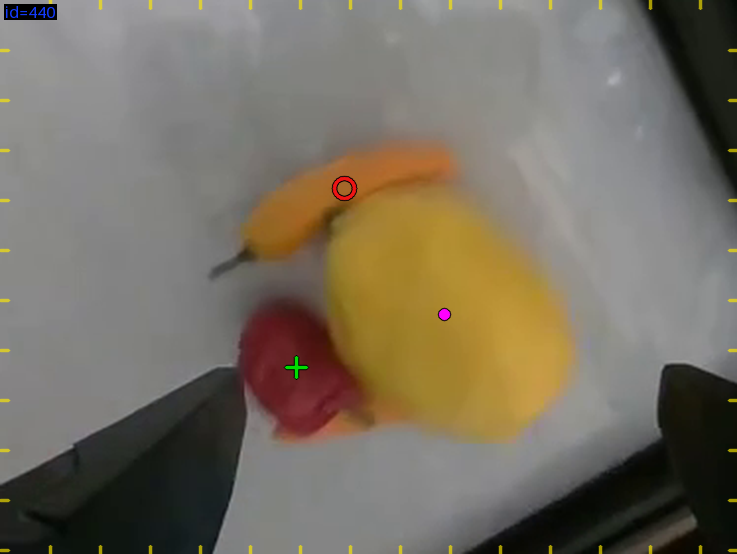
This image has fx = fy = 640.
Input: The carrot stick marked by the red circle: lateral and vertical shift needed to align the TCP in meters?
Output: Left: 0.021m, then up: 0.023m
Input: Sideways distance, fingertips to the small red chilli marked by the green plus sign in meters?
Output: Left: 0.035m
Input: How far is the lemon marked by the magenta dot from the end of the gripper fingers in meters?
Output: 0.034m
